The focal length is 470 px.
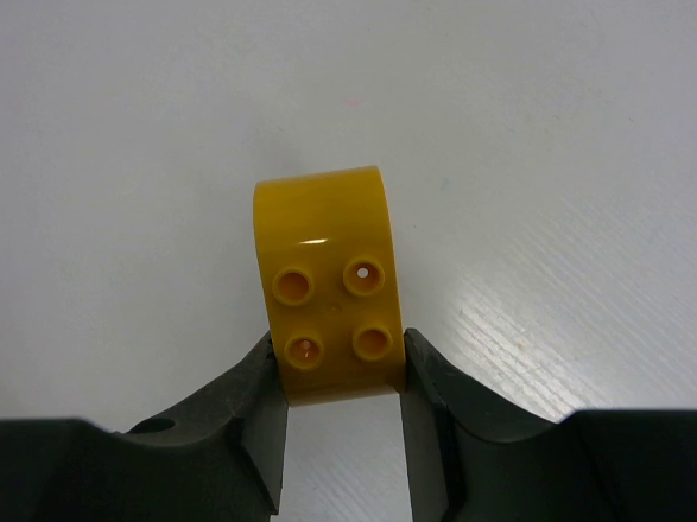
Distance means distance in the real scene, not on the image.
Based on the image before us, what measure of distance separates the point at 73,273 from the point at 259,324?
12.4 centimetres

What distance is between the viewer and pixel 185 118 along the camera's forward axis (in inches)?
11.14

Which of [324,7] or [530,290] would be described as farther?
[324,7]

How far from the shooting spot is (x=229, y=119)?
278 mm

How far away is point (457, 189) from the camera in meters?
0.252

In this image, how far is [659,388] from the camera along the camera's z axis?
0.740 feet

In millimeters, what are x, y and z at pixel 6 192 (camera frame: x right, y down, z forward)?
(-220, -44, 298)

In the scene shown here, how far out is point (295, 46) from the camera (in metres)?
0.276

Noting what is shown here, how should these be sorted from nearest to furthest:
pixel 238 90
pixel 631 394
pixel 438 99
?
pixel 631 394
pixel 438 99
pixel 238 90

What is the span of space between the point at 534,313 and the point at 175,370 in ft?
0.658

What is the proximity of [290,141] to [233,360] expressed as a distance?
0.129 m

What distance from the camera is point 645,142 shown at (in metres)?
0.239

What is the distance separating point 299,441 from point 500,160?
0.186 meters

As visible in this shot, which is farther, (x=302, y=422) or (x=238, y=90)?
(x=238, y=90)

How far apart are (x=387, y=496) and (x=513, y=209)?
16.4 cm

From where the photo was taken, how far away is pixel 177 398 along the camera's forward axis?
0.265 metres

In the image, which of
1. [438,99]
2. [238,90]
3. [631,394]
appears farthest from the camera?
[238,90]

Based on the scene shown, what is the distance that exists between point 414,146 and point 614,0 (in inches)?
5.19

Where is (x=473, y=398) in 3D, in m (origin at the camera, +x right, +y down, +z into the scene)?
(0.023, 0.026, 0.087)

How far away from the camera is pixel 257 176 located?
271 mm

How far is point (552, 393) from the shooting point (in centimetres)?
23.3

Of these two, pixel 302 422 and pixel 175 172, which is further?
pixel 175 172

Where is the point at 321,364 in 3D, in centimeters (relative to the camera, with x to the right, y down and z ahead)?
(-0.7, 2.6, 11.6)
